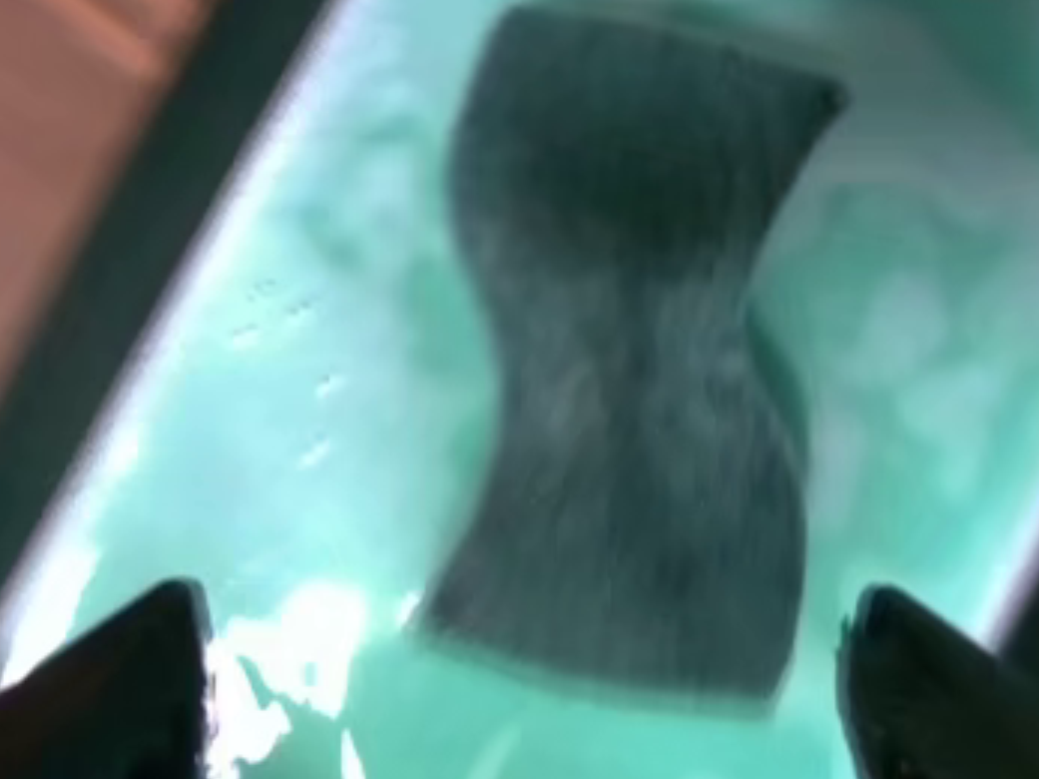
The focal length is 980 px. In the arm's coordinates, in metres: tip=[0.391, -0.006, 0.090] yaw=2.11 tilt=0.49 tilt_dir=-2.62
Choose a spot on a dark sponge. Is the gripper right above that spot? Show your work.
Dark sponge: at (645, 426)
Going straight down, the gripper lands at: (517, 507)
Gap right in the image: about 0.020 m
Gap up in the image: about 0.015 m
Image right, in the arm's axes = (cos(yaw), sin(yaw)) = (cos(2.11), sin(2.11)) = (-0.513, 0.858)
Image up, in the arm's axes = (-sin(yaw), cos(yaw)) = (-0.858, -0.513)
Move = gap right * image right + gap up * image up = 0.020 * (-0.513, 0.858) + 0.015 * (-0.858, -0.513) = (-0.023, 0.009) m
Target = tip + move = (0.391, -0.006) + (-0.023, 0.009) = (0.368, 0.003) m
Length of the move = sqrt((-0.023)^2 + 0.009^2) = 0.025 m
Lined up (within 0.02 m)? 0.025 >= 0.02, so no
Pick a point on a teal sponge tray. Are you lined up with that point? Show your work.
Teal sponge tray: at (312, 202)
Going straight down, the gripper lands at: (517, 507)
Gap right in the image: about -0.042 m
Gap up in the image: about 0.055 m
Image right, in the arm's axes = (cos(yaw), sin(yaw)) = (cos(2.11), sin(2.11)) = (-0.513, 0.858)
Image up, in the arm's axes = (-sin(yaw), cos(yaw)) = (-0.858, -0.513)
Move = gap right * image right + gap up * image up = -0.042 * (-0.513, 0.858) + 0.055 * (-0.858, -0.513) = (-0.026, -0.064) m
Target = tip + move = (0.391, -0.006) + (-0.026, -0.064) = (0.365, -0.070) m
Length of the move = sqrt((-0.026)^2 + (-0.064)^2) = 0.069 m
Lined up (within 0.02 m)? 0.069 >= 0.02, so no
